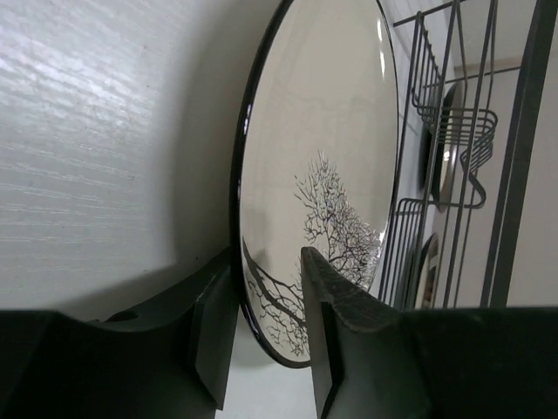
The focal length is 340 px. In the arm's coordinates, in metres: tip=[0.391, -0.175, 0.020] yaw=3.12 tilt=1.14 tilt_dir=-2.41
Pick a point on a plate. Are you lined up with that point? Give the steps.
Plate: pixel (316, 143)
Where the gripper would land if lowered straight down: (264, 251)
Error right in the picture ≈ 0.046 m
Error up in the picture ≈ 0.045 m
Picture right, in the arm's axes = (cos(yaw), sin(yaw)) = (cos(3.12), sin(3.12)) = (-1.000, 0.022)
Picture up, in the arm's axes = (-sin(yaw), cos(yaw)) = (-0.022, -1.000)
Move = error right · picture right + error up · picture up = 0.046 · (-1.000, 0.022) + 0.045 · (-0.022, -1.000) = (-0.047, -0.044) m
Target = tip + move = (0.391, -0.175) + (-0.047, -0.044) = (0.344, -0.219) m
Distance to move = √((-0.047)² + (-0.044)²) = 0.064 m
Lined up (within 0.02 m)? 0.064 ≥ 0.02, so no
